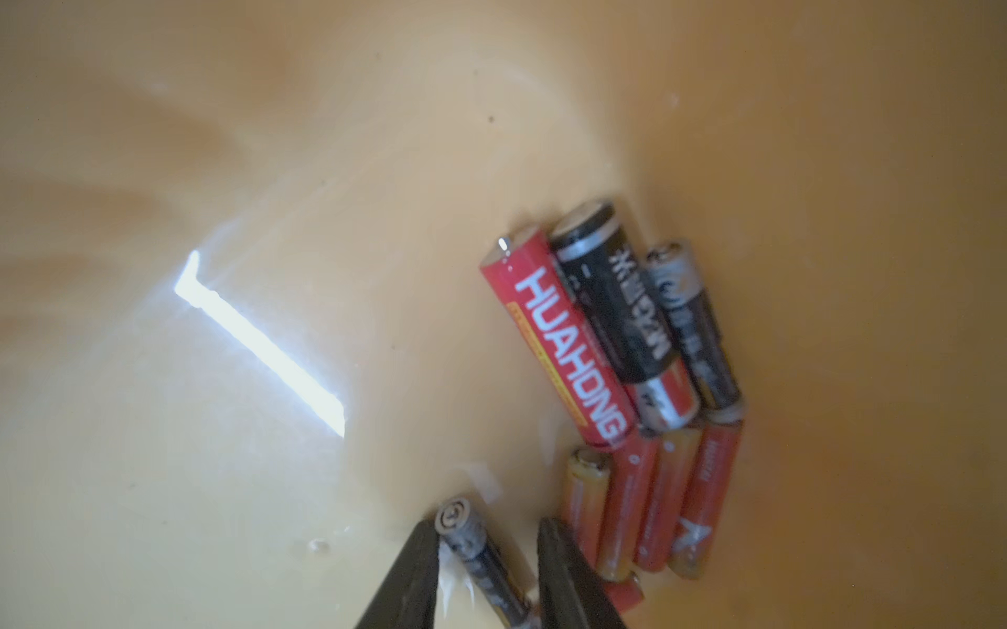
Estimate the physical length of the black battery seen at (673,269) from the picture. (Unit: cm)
4.3 cm
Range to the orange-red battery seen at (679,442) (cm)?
8.2 cm
